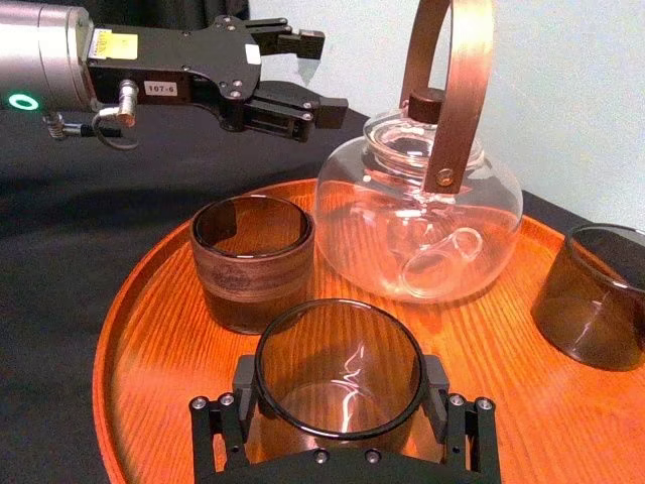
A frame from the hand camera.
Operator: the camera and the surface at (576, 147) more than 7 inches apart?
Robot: Yes
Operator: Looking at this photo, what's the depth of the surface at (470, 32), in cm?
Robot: Somewhere near 17.5 centimeters.
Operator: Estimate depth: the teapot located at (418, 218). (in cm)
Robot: That's 22.1 centimeters.
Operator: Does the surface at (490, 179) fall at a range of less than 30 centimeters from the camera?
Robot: Yes
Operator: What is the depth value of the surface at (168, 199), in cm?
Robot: 36.6 centimeters.
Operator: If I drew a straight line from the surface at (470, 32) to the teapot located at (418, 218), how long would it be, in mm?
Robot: About 92 millimeters.
